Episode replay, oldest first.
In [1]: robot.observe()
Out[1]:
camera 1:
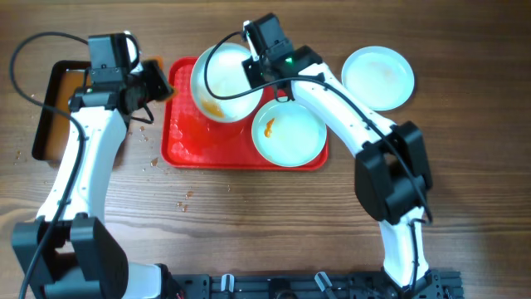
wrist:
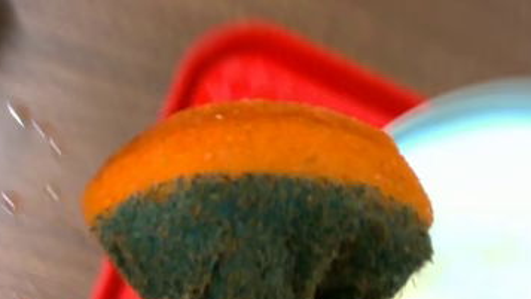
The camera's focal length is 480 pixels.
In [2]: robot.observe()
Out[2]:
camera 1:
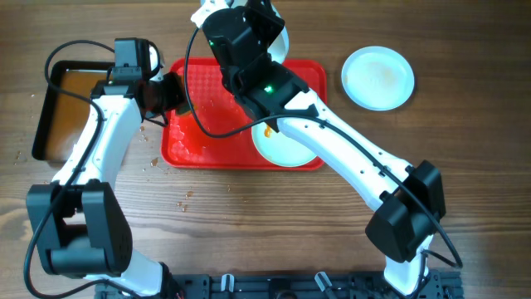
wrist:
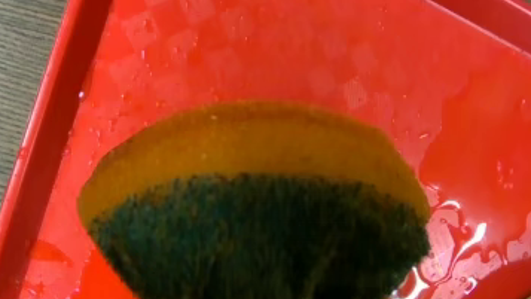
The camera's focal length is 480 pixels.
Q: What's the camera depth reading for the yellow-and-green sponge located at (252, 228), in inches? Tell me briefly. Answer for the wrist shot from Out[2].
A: Roughly 3 inches from the viewpoint.
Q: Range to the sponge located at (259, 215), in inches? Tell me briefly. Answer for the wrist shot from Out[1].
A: Roughly 3 inches from the viewpoint.
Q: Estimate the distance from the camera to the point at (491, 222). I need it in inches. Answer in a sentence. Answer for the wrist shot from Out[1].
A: I'd say 7 inches.
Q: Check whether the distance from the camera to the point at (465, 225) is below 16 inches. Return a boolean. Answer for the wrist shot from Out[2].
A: True
